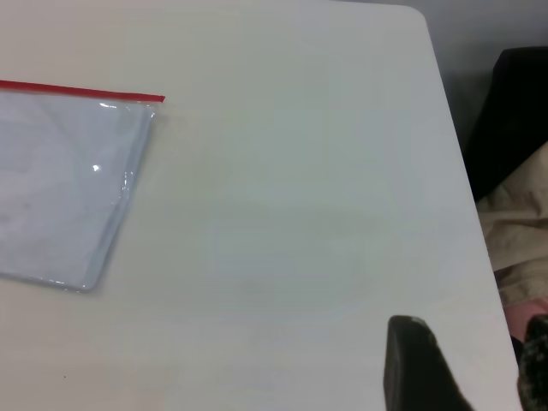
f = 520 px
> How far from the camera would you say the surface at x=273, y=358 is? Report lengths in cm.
From the lens, the surface at x=273, y=358 is about 47.3 cm away.
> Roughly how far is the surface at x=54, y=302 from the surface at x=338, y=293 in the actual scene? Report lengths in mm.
The direct distance between the surface at x=54, y=302 and the surface at x=338, y=293 works out to 267 mm.
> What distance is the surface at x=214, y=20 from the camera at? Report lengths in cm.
In this image, the depth of the surface at x=214, y=20 is roughly 70.0 cm.
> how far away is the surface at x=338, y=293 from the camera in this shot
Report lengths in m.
The distance from the camera to the surface at x=338, y=293 is 0.511 m.
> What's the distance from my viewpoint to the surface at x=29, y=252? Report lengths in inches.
The depth of the surface at x=29, y=252 is 20.0 in.
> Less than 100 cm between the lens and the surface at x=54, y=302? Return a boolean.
True
